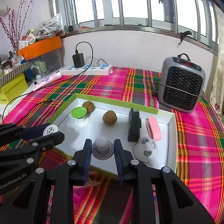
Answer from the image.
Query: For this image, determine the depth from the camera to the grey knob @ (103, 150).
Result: 10.2 centimeters.
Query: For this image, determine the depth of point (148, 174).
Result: 6.3 centimeters.
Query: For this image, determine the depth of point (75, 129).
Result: 21.2 centimeters.
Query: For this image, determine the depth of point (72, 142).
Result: 19.0 centimeters.
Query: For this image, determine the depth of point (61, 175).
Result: 5.8 centimeters.
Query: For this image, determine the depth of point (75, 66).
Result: 44.0 centimeters.
